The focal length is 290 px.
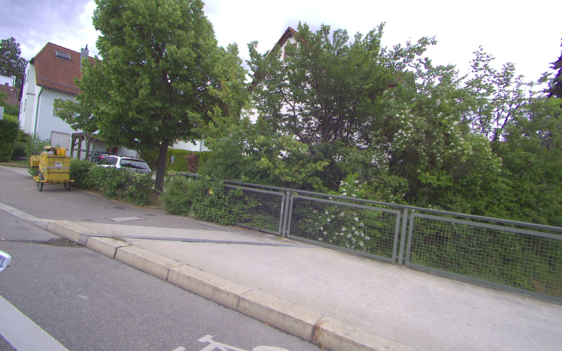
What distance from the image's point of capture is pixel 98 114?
9.10m

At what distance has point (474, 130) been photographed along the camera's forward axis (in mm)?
8743

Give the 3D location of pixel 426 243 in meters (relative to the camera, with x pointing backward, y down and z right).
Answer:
(-8.97, 1.79, 4.49)

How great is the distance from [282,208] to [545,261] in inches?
389

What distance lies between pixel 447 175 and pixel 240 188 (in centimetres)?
602

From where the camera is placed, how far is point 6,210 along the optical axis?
22.8 ft

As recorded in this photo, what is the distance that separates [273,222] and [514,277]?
7972mm

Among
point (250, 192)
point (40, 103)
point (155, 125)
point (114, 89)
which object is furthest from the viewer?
point (40, 103)

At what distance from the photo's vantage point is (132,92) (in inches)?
340

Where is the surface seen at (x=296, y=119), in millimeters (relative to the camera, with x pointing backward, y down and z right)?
(-8736, -1869, 417)

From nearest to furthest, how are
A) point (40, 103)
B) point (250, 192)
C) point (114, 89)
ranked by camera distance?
point (250, 192) → point (114, 89) → point (40, 103)

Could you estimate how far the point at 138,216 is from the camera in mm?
7725

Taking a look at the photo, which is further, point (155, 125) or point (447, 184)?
point (155, 125)

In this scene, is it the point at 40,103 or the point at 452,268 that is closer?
the point at 452,268

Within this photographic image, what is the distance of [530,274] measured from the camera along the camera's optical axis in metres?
9.18

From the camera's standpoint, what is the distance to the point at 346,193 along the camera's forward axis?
6784 millimetres

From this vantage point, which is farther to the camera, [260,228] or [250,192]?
[250,192]

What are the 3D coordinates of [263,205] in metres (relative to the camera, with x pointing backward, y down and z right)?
(-7.54, 0.56, -0.49)

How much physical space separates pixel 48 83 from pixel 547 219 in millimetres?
33664

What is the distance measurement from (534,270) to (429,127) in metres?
6.50

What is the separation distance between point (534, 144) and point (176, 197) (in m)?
10.4

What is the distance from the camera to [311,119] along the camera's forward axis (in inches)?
328

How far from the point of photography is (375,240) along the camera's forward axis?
27.2 feet
